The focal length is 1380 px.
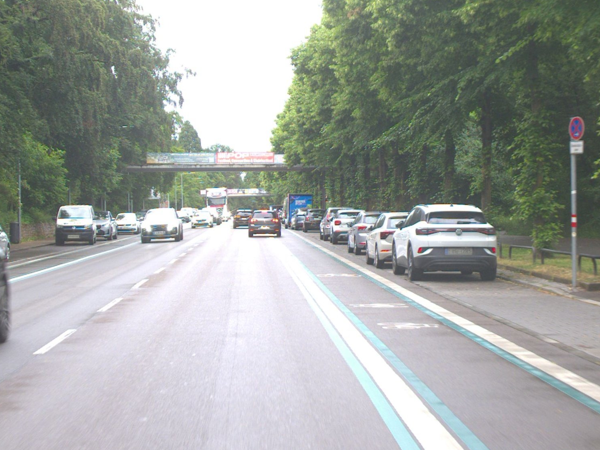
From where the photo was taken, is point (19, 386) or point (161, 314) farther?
point (161, 314)

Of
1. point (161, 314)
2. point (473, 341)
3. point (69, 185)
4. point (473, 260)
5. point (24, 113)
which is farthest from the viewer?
point (69, 185)

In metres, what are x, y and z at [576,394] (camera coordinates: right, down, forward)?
(2.27, 1.38, 11.37)

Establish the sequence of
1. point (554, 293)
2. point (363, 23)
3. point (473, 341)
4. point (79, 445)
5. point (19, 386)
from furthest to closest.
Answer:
1. point (363, 23)
2. point (554, 293)
3. point (473, 341)
4. point (19, 386)
5. point (79, 445)

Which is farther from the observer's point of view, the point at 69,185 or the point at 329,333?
the point at 69,185

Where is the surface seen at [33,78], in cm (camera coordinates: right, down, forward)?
(-1131, -618, 5820)

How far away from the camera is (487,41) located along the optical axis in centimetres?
3445

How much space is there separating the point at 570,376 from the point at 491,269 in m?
16.6

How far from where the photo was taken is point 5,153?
6557 cm

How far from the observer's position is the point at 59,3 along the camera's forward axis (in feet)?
188

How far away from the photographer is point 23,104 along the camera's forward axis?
5801 cm

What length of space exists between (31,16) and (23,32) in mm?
5426

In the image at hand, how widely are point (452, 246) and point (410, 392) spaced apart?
1732 cm

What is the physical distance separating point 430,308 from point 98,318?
17.2 ft

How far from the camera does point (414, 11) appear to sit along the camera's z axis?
33757 millimetres

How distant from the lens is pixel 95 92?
62521mm

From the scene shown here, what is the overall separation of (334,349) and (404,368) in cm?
177

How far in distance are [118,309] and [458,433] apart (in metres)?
11.8

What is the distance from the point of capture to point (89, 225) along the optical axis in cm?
6749

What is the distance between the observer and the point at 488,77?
34.4 m

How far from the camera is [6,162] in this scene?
65.1 meters

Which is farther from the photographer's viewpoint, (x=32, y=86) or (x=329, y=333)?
(x=32, y=86)

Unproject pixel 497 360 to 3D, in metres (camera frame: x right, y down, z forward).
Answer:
(2.00, 1.35, 13.97)
